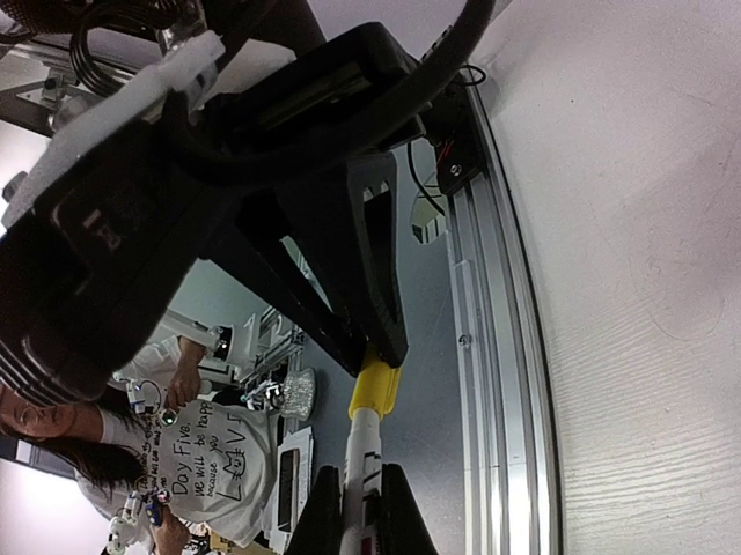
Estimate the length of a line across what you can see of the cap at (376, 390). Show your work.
Physical size ≈ 1.5 cm
Opposite edges: (354, 385), (396, 396)
Size in the image = √((396 - 354)² + (396 - 385)²) = 43 px
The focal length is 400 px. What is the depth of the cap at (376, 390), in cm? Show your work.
Distance = focal length × physical size / size in the image = 400 × 1.5 / 43 = 14.0 cm
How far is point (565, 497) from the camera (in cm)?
23.9
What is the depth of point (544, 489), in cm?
24.9
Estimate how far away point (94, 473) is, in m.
0.690
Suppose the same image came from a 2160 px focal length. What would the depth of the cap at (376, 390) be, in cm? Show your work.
Distance = focal length × physical size / size in the image = 2160 × 1.5 / 43 = 75.3 cm
